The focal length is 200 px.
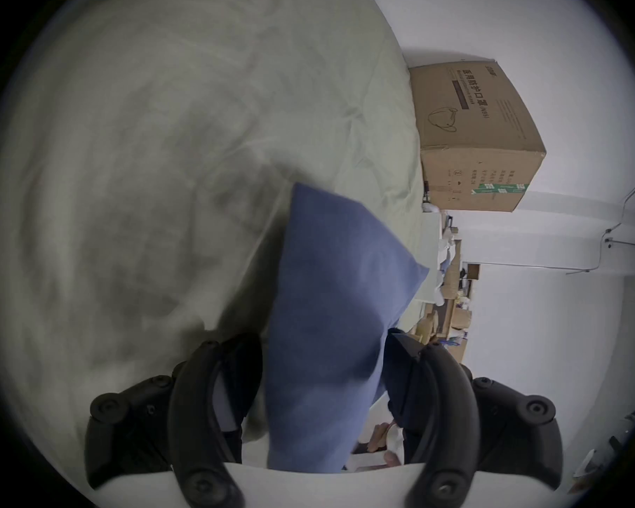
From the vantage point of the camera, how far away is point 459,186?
69.7 cm

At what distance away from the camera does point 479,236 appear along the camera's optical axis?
2186 millimetres

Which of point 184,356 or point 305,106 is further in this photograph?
point 305,106

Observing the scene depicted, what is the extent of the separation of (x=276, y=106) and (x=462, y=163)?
2.502ft

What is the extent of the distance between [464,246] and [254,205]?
9.991 ft

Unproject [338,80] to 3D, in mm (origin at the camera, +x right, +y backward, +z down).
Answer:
(17, -134, -156)

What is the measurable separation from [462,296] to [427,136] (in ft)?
8.066

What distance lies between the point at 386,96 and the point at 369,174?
0.200 metres

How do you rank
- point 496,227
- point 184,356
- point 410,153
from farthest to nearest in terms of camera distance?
point 496,227, point 410,153, point 184,356

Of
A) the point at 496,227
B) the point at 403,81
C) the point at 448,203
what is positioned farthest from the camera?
the point at 496,227

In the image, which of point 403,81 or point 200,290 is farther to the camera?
point 403,81

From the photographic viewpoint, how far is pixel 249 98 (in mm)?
75

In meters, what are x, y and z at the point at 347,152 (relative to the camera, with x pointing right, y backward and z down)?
(0.024, -0.153, -0.085)

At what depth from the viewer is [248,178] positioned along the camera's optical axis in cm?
8.4

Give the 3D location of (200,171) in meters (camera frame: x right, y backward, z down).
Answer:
(-0.045, -0.064, -0.031)

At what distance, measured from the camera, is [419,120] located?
58.8 cm

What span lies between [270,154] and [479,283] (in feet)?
10.375

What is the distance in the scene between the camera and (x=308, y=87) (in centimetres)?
10.7

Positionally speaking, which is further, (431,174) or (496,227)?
(496,227)

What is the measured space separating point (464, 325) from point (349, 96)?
8.338 ft

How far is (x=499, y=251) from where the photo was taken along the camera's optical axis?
200.1 cm

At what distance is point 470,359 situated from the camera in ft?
6.629

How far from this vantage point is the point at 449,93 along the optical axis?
520 mm
